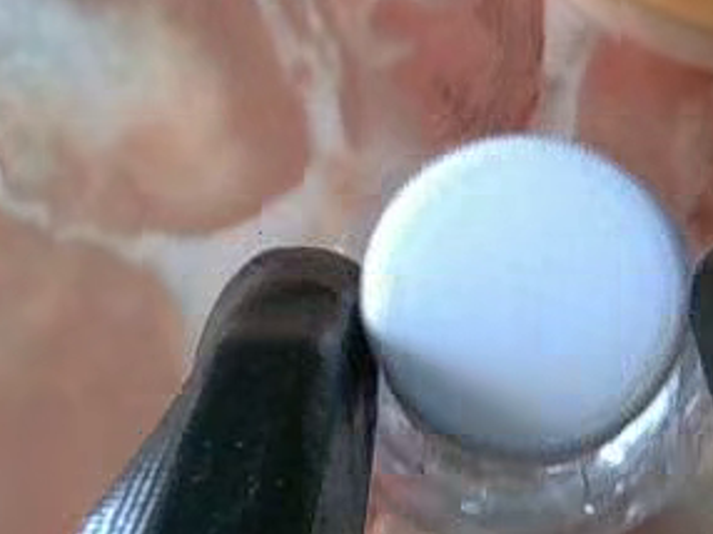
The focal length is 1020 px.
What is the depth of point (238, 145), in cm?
23.1
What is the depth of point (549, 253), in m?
0.10
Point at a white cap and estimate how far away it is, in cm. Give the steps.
Pixel: (524, 273)
Edges: (362, 299), (684, 299)
Span in the image = 684 - 362 = 322 px
True span ~ 3.0 cm
Depth = focal length * true span / span in the image = 1020 * 3.0 / 322 = 9.5 cm
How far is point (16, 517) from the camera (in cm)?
21.4
